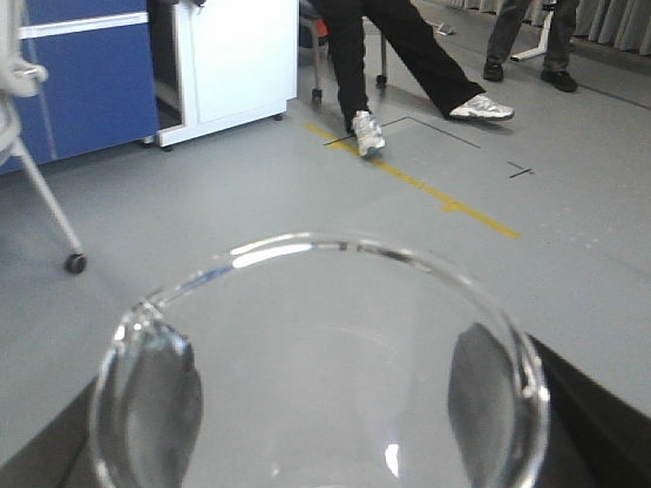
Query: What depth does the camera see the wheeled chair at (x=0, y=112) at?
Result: about 1.40 m
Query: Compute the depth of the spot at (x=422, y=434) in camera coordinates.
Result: about 0.12 m
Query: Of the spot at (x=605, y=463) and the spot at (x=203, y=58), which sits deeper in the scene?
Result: the spot at (x=203, y=58)
